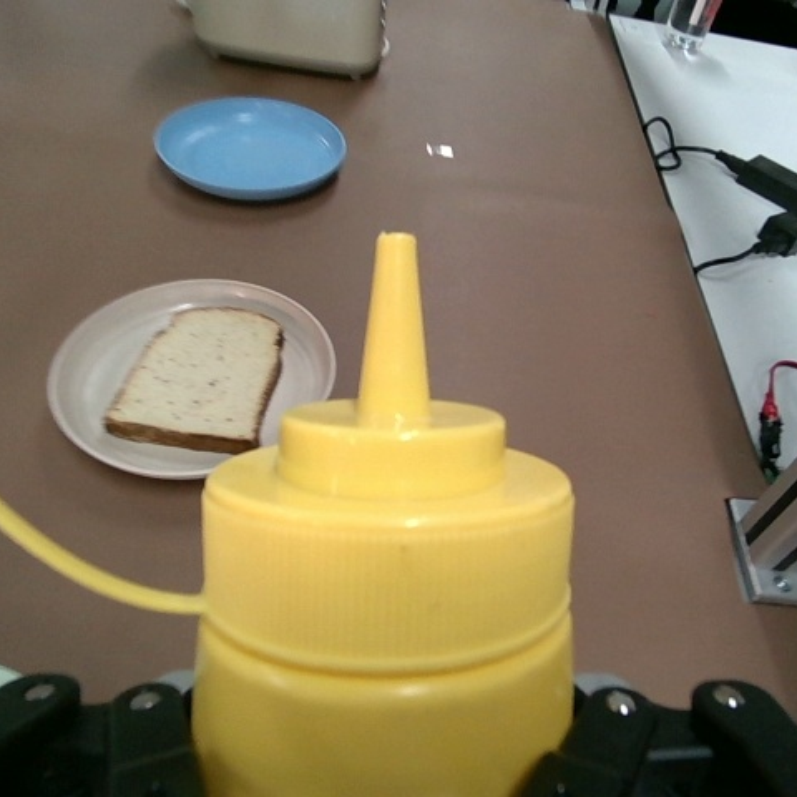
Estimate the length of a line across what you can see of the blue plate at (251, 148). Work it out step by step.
Real size ~ 19.7 cm
Opposite edges: (155, 149), (346, 149)
Size in pixels = 346 - 155 = 191 px
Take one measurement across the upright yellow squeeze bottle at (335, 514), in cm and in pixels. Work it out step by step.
Real size ~ 5.2 cm
Opposite edges: (201, 513), (573, 517)
Size in pixels = sqrt((573 - 201)**2 + (517 - 513)**2) = 372 px
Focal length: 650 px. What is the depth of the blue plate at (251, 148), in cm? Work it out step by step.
Distance = focal length * real size / size in pixels = 650 * 19.7 / 191 = 67.0 cm
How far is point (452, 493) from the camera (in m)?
0.086
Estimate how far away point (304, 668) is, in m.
0.082
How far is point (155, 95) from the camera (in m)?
0.778
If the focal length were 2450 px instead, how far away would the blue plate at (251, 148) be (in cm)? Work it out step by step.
Distance = focal length * real size / size in pixels = 2450 * 19.7 / 191 = 252.7 cm
